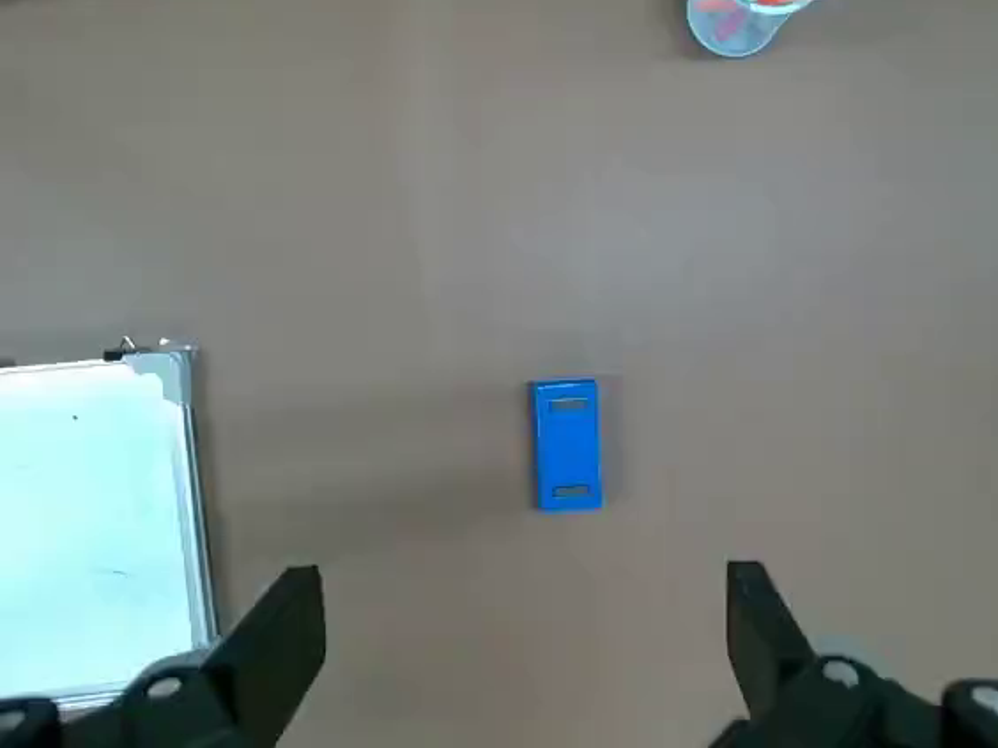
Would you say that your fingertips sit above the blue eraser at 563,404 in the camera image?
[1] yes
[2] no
[2]

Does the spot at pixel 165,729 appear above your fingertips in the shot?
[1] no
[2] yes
[1]

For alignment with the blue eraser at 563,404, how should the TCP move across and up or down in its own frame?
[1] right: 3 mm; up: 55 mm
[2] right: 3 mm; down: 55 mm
[2]

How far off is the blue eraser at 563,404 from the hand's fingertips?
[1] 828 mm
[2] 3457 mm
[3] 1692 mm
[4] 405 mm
[4]

